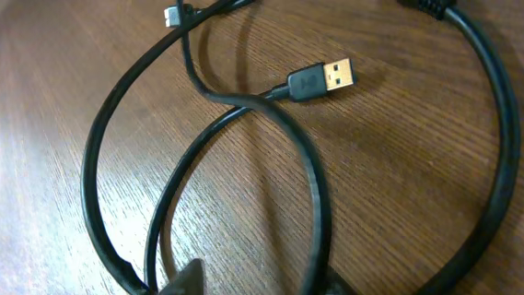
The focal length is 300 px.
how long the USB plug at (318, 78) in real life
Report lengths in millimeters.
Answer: 31 mm
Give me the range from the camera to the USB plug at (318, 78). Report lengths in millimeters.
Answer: 141 mm
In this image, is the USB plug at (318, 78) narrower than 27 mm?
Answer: yes
